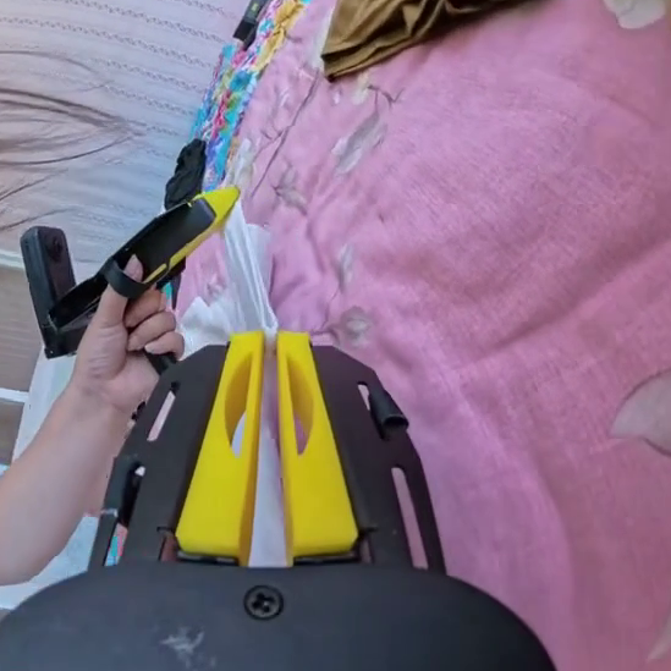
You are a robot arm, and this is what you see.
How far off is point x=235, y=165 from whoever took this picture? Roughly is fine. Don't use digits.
forty-three centimetres
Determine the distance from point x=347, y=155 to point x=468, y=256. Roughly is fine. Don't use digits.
fourteen centimetres
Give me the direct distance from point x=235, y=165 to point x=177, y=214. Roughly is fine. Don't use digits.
thirty centimetres
